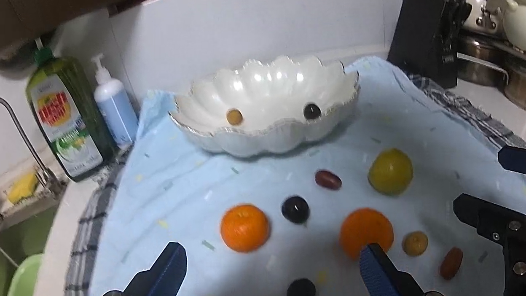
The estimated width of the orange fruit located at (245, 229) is 4.4 cm.
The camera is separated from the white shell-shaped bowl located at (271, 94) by 46.8 cm.
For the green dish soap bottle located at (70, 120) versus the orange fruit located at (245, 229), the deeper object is the green dish soap bottle.
